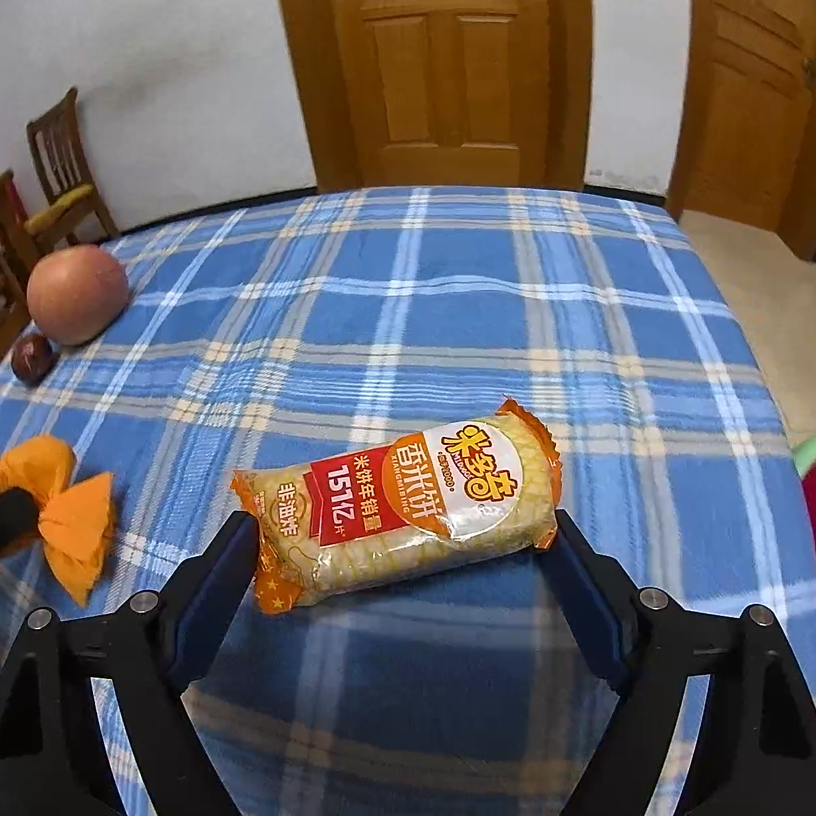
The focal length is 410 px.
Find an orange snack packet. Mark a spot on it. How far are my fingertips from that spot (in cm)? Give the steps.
Where the fingertips would meet: pixel (406, 520), depth ≈ 12.9 cm
Orange snack packet: pixel (446, 496), depth ≈ 9.8 cm
Forward = object depth - fingertip depth = 9.8 - 12.9 = -3.1 cm
Right of the fingertips ≈ 0.9 cm
Down from the fingertips ≈ -1.5 cm
Distance = √(forward² + right² + down²) = √((-3.1)² + 0.9² + (-1.5)²) = 3.6 cm
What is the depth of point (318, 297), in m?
0.199
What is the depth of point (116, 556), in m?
0.124
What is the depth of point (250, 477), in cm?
11.4
